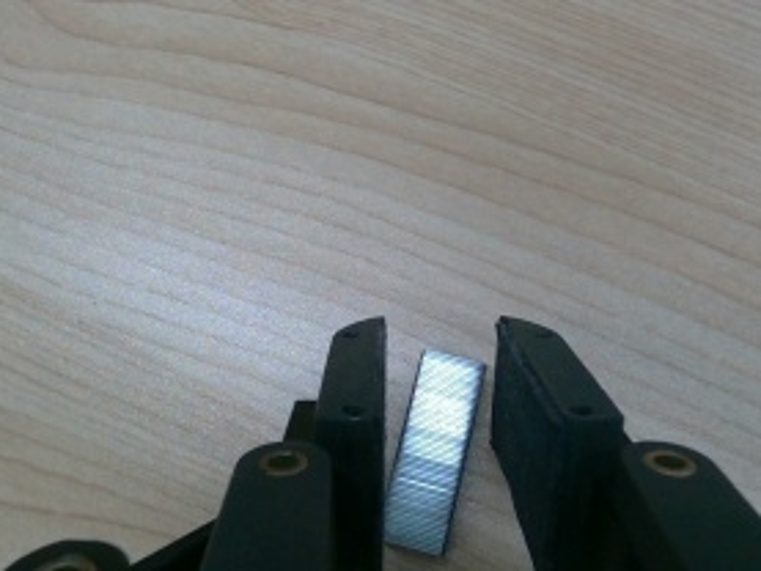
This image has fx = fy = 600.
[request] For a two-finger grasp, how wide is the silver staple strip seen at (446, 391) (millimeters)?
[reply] 12
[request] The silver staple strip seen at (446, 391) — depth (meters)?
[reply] 0.110
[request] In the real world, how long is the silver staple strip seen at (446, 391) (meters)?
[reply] 0.034
